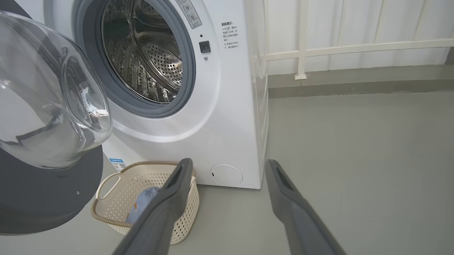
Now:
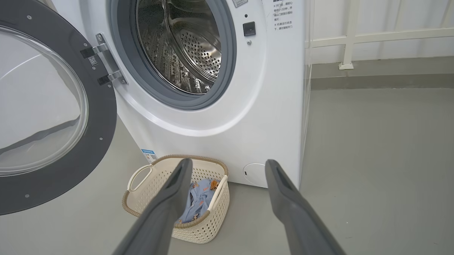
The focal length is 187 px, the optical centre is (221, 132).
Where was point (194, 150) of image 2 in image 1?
[161, 155]
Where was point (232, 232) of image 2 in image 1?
[200, 231]
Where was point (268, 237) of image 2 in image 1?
[233, 232]
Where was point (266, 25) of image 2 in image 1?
[218, 44]
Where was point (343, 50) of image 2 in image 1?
[297, 63]
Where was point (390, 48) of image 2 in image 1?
[337, 61]
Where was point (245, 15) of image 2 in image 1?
[201, 35]
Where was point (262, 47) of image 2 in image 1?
[216, 62]
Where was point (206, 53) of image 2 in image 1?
[173, 65]
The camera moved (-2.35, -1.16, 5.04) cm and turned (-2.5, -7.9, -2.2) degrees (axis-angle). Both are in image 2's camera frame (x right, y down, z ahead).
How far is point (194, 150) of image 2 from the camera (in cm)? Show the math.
Match in image 1: (161, 155)
Lens distortion: small
Without the rotation = (161, 155) rotated by (2.5, 7.9, 2.2) degrees = (188, 144)
Shift in x = 188 - 194 = -6 px, too small to triangulate
Depth ~ 59.4 cm
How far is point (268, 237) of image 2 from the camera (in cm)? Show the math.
Match in image 1: (233, 232)
Lens distortion: small
Without the rotation = (233, 232) rotated by (2.5, 7.9, 2.2) degrees = (255, 224)
Shift in x = 255 - 268 = -13 px
Pixels from centre = 255 - 221 = 34 px
Depth = (focal length * move right - pixels from centre * move ahead) / shift = (187 * (-2.35) - 34 * 5.04) / (-13) = (-439.45 - 171.36) / (-13) = -610.81 / (-13) = 47.0 cm
